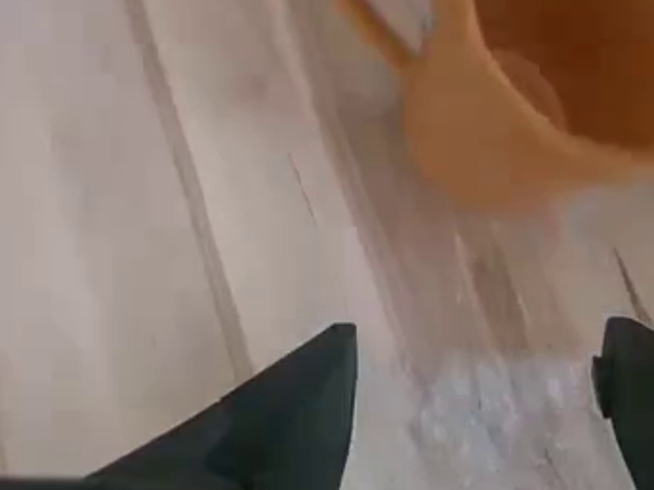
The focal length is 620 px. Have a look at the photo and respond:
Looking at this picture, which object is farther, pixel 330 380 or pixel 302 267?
pixel 302 267

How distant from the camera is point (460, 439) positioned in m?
0.227

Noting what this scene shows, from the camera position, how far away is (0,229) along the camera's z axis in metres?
0.226

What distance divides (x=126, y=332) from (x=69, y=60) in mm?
103

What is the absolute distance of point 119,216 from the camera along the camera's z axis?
0.232 meters

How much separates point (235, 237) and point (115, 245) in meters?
0.041

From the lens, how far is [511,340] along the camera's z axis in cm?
23.7

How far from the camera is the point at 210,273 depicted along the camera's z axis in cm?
23.1

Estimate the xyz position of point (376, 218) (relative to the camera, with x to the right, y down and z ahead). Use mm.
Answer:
(20, -10, 242)

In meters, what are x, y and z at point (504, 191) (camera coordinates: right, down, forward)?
(0.063, -0.019, 0.213)

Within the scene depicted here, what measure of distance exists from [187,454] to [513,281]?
200 mm

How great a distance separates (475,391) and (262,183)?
11.3 centimetres

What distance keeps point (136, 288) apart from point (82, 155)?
52 millimetres

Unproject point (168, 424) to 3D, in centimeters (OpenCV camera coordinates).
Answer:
(-5.2, 6.0, 21.8)

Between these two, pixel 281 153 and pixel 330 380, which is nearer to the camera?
pixel 330 380

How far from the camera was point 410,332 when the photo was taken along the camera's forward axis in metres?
0.234

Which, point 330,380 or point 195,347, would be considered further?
point 195,347

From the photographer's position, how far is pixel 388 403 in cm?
22.7

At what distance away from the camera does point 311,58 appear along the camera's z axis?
252 millimetres

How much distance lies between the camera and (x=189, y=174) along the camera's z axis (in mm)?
238

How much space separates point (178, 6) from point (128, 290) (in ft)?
0.367
